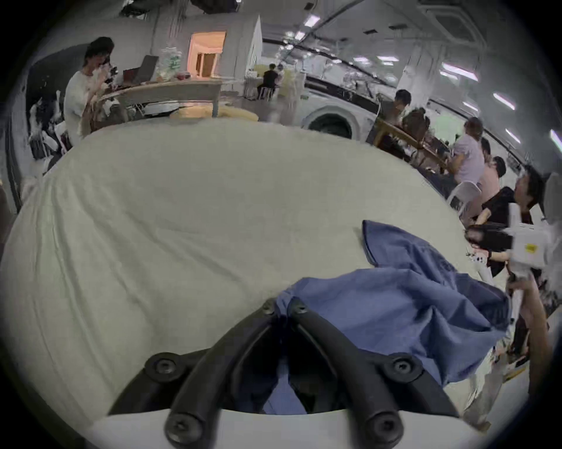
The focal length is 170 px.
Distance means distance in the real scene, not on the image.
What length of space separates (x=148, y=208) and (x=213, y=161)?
17.3 centimetres

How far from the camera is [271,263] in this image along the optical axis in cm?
19.6

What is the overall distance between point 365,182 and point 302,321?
44.3 centimetres

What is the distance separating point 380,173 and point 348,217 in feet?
1.239

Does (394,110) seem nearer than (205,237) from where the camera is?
No

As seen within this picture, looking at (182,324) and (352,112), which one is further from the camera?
(352,112)

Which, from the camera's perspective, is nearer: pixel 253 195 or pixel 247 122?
pixel 253 195

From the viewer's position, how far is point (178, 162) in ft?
0.975

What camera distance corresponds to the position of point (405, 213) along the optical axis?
36.8cm

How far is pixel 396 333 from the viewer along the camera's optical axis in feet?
0.450

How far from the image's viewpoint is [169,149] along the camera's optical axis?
1.087ft

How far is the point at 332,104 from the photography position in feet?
2.806

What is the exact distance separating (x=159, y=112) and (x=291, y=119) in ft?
9.664

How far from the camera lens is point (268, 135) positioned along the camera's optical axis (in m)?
0.504

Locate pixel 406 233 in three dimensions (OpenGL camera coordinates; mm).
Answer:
(229, -16, -250)

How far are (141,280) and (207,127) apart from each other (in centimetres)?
54.5

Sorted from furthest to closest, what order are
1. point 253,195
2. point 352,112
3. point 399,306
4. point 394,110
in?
point 394,110
point 352,112
point 253,195
point 399,306

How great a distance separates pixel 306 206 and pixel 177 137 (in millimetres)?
427

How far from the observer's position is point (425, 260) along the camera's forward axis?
0.668ft

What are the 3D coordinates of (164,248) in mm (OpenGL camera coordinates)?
(-143, -29, -171)

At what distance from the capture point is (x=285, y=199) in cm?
28.5

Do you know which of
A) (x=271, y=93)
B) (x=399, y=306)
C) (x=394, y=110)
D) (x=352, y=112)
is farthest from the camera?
(x=271, y=93)

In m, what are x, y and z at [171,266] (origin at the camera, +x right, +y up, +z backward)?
(-0.124, -0.047, -0.160)
